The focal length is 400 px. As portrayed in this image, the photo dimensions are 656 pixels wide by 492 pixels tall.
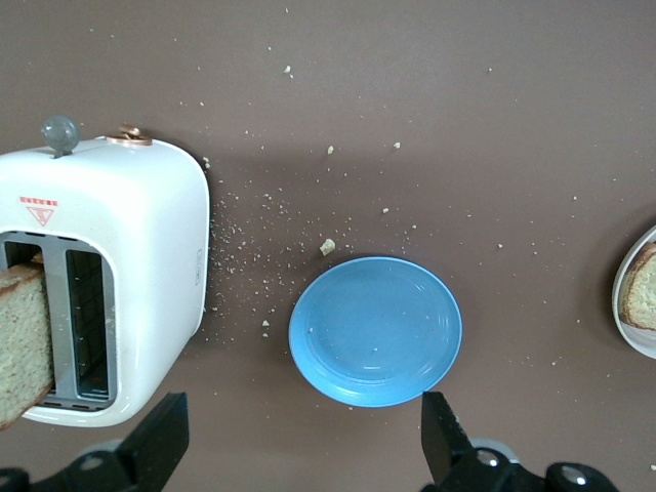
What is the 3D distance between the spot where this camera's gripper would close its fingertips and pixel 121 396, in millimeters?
226

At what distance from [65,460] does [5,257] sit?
42.3cm

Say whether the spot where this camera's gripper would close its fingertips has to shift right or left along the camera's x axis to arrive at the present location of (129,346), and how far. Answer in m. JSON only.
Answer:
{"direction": "left", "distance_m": 0.145}

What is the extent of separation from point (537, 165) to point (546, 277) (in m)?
0.132

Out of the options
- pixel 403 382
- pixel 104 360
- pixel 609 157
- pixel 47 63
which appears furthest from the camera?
pixel 403 382

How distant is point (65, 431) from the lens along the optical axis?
53.6cm

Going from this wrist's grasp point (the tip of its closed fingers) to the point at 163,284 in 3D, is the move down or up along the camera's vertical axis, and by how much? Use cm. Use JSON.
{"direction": "up", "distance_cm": 3.5}

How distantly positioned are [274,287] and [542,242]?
308mm

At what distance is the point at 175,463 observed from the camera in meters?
0.136

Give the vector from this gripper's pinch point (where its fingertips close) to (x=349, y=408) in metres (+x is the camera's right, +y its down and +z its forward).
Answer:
(0.034, 0.145, 0.356)

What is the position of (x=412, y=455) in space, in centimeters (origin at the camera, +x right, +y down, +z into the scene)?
(11.3, 28.5, 54.9)

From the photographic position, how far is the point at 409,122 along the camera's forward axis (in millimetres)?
400

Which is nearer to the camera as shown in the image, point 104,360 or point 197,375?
point 104,360

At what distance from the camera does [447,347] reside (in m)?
0.469

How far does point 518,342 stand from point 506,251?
4.87 inches

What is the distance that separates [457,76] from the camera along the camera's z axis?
38.5 cm

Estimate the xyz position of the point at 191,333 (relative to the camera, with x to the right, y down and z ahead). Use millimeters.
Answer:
(-154, 91, 436)

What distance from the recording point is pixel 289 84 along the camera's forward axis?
388mm

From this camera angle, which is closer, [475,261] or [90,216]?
[90,216]

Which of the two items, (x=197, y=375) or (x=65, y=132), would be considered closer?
(x=65, y=132)

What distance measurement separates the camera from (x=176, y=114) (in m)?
0.396

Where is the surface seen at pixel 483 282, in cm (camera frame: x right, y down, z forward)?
(17.6, 3.7, 45.9)

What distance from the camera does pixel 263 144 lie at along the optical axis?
407mm

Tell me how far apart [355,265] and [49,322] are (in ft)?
0.919

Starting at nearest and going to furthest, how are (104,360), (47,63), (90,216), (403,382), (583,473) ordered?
(583,473) < (90,216) < (104,360) < (47,63) < (403,382)

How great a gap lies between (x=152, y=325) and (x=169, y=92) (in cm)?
22.8

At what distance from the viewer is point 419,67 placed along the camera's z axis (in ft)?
1.255
